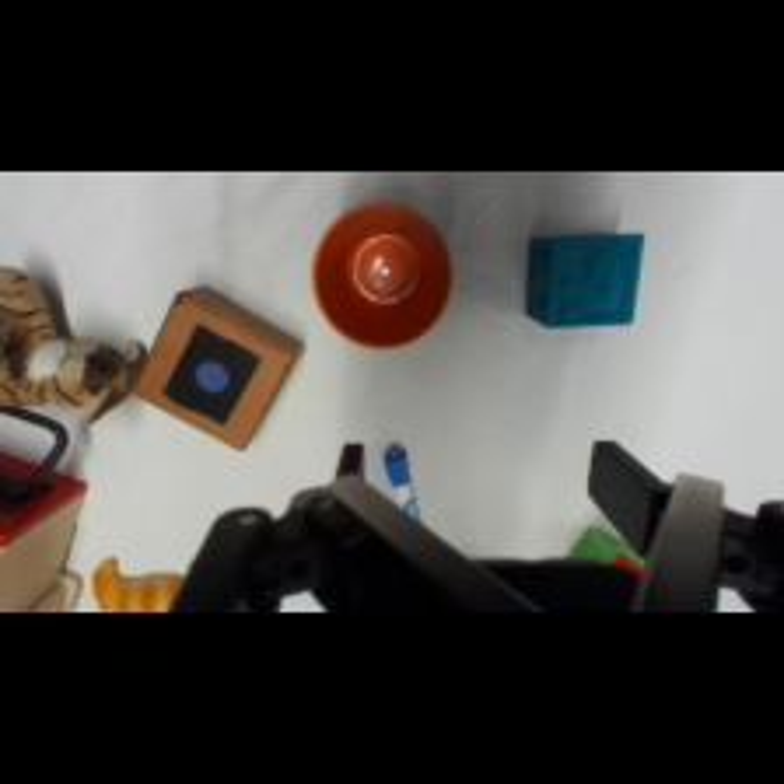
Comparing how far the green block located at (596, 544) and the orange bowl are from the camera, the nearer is the orange bowl.
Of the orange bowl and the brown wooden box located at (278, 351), the brown wooden box is less tall.
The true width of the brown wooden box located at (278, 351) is 8.9 cm.
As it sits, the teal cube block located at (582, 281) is 5.3 cm tall.
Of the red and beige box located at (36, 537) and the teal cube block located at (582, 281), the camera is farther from the red and beige box.
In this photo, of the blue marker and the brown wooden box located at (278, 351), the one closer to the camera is the brown wooden box.
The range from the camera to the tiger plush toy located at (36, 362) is 27.8 cm.
